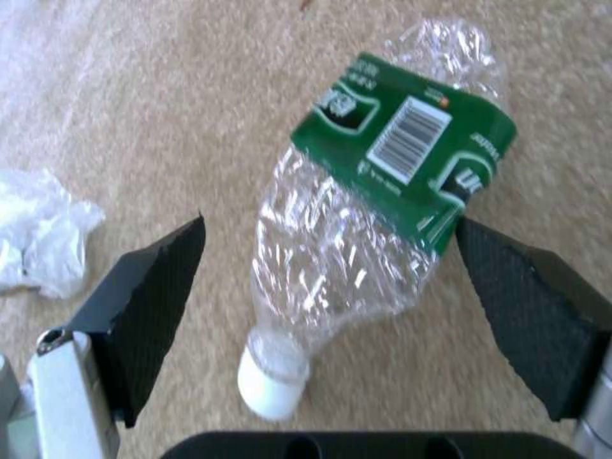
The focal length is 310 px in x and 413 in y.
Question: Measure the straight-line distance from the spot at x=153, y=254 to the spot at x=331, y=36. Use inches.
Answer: 7.2 inches

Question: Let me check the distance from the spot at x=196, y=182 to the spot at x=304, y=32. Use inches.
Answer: 4.8 inches

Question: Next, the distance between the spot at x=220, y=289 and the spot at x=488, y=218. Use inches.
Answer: 6.1 inches

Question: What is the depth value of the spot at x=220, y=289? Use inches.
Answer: 8.0 inches

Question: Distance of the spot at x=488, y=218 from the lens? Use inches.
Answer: 5.5 inches

